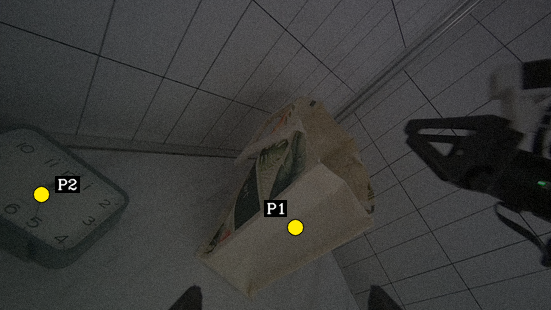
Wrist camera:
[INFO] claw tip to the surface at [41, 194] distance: 11.8 in
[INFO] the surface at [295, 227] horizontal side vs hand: right
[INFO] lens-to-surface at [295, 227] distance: 12.4 in
